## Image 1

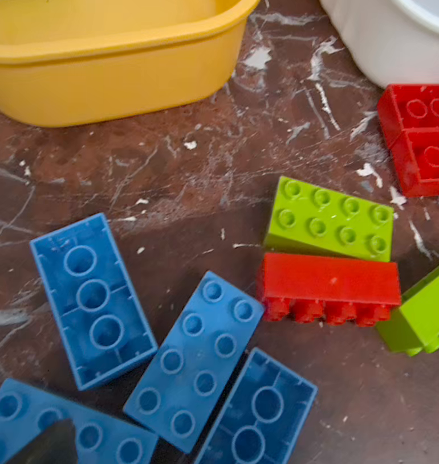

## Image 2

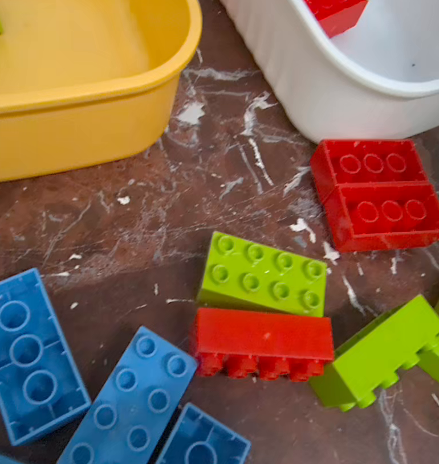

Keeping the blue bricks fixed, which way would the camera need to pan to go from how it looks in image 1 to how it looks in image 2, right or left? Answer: right
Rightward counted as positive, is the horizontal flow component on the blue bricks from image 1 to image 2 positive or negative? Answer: negative
